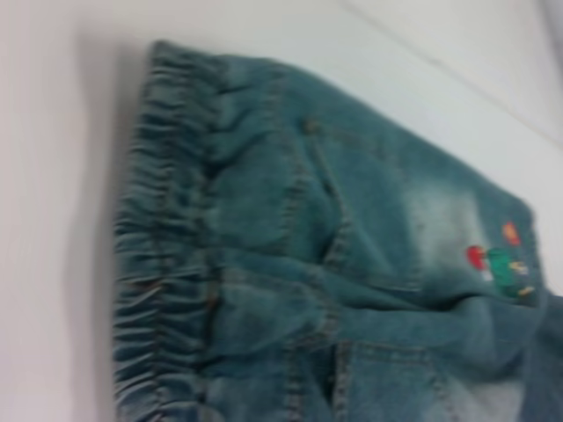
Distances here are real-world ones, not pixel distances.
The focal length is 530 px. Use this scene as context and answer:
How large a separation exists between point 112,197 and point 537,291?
0.42m

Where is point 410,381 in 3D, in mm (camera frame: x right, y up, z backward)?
(91, -113, -363)

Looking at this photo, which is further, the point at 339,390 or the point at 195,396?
the point at 339,390

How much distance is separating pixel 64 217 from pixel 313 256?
0.521 ft

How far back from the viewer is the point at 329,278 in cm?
34.1

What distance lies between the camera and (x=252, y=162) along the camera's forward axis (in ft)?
1.06

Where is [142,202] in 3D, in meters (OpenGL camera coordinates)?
(-0.067, 0.006, -0.270)

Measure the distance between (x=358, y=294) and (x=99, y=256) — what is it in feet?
0.57

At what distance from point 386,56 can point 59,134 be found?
344 mm

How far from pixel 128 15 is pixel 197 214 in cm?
12.0

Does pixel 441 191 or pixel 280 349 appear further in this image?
pixel 441 191

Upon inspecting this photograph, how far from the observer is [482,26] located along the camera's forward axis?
73.8cm

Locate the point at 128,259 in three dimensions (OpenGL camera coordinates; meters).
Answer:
(-0.070, -0.022, -0.255)

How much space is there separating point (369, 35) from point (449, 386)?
311mm

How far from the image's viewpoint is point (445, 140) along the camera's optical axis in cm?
54.5

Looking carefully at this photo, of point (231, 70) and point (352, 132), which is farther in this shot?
point (352, 132)

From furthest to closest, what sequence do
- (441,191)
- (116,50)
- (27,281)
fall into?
1. (441,191)
2. (116,50)
3. (27,281)

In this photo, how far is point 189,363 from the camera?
0.26m

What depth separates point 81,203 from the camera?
25.4 cm

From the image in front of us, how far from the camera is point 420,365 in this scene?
0.37 m

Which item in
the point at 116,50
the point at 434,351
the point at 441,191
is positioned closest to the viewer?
the point at 116,50

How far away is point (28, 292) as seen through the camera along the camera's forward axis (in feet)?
0.74

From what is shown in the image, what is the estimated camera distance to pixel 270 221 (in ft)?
1.06
